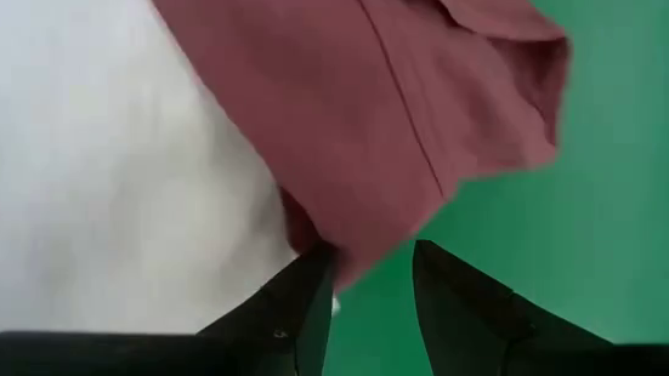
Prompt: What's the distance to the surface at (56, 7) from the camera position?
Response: About 8.0cm from the camera.

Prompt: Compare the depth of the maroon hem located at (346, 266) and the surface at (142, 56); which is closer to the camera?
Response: Should be the surface at (142, 56).

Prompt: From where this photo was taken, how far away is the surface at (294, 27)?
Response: Estimated at 9.7cm.

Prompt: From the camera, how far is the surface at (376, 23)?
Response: 10.4cm from the camera.

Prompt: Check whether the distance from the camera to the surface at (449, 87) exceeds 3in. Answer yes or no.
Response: Yes

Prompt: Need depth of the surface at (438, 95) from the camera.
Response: The camera is 11.5cm from the surface at (438, 95).

